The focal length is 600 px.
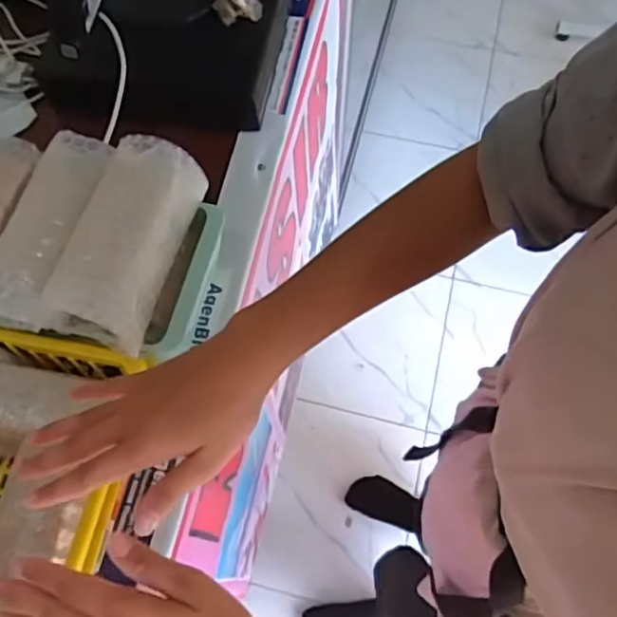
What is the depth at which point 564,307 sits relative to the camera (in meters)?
0.29

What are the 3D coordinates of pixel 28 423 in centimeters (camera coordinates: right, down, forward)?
(-21.8, 9.0, 46.4)

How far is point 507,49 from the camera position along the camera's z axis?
1681 millimetres

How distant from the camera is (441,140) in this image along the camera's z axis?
1579 millimetres

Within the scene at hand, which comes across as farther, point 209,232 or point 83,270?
point 209,232

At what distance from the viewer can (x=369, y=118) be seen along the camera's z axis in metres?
1.58

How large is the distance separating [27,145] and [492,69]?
1481 millimetres

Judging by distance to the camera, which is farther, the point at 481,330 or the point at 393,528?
the point at 481,330

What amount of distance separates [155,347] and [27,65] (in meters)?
0.40

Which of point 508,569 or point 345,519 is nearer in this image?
point 508,569

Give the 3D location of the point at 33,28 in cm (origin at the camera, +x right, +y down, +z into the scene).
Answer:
(-31.4, -32.1, 68.1)

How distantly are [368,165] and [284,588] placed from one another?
1021 millimetres

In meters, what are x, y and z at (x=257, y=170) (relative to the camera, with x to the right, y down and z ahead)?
(-0.053, -0.145, 0.625)

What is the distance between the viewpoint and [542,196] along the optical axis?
357mm

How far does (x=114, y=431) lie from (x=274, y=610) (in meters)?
0.96

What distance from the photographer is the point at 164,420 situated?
358mm

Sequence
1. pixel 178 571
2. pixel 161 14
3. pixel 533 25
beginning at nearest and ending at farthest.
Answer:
1. pixel 178 571
2. pixel 161 14
3. pixel 533 25

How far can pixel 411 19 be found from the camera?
1.72 m

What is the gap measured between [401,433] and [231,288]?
84.1 centimetres

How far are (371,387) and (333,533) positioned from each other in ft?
1.04

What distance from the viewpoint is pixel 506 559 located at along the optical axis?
413mm

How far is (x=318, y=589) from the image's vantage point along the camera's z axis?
1.19 meters

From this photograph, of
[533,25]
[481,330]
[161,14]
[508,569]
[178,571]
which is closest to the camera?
[178,571]
